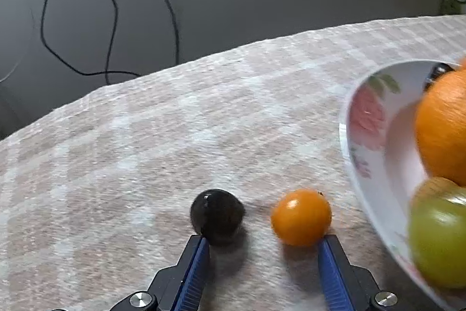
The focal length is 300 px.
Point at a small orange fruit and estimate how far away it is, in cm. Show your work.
Location: (300, 216)
Edges: (270, 218), (331, 218)
Span in pixels = 331 − 270 = 61 px
Real span ≈ 2.4 cm
Depth = focal length × real span / span in pixels = 300 × 2.4 / 61 = 11.8 cm
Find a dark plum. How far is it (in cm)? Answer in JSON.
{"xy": [217, 215], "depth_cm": 11.8}
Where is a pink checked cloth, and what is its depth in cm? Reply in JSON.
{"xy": [115, 153], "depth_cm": 16.6}
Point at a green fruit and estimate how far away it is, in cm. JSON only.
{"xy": [454, 236], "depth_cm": 7.3}
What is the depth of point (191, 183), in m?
0.15
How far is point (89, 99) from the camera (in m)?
0.20
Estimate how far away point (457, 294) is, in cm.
8.1
